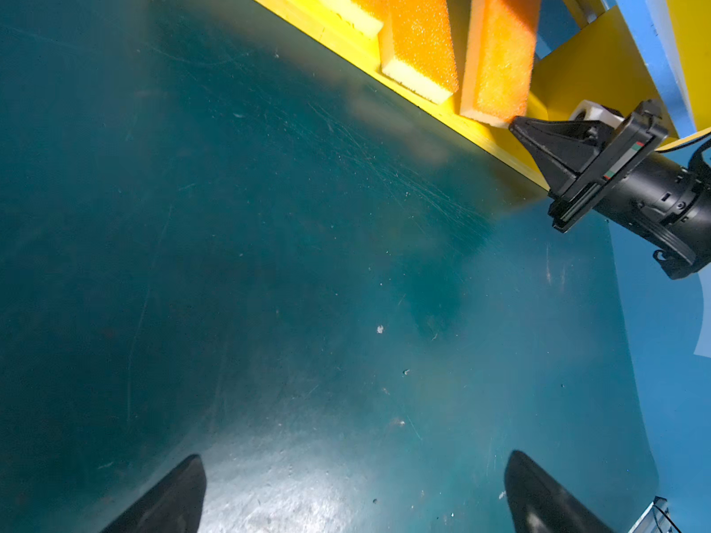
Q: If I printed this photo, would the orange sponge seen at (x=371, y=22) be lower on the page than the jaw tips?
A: no
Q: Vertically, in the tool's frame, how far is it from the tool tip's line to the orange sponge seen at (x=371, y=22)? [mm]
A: up by 151
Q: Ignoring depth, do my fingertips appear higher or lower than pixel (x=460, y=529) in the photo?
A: higher
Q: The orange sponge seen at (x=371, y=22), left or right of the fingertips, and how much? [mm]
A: right by 15
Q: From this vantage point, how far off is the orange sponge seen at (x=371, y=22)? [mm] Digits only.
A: 212
